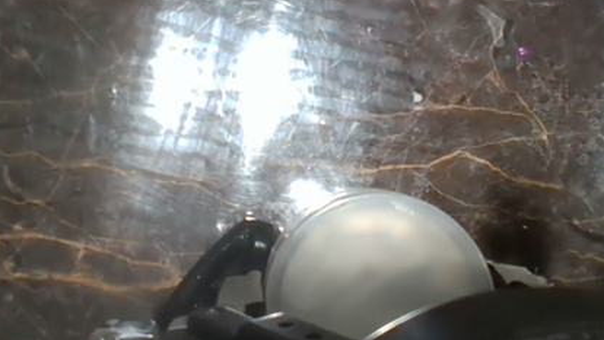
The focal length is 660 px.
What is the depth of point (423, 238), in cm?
19.4
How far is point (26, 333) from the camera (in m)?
0.268
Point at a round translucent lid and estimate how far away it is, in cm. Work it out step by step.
Position in the image: (378, 259)
Endpoints: (265, 300), (459, 226)
Size in the image = sqrt((459 - 265)^2 + (300 - 226)^2) = 208 px
Actual size: about 6.2 cm
Distance = focal length * actual size / size in the image = 660 * 6.2 / 208 = 19.7 cm
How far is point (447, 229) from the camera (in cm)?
19.4
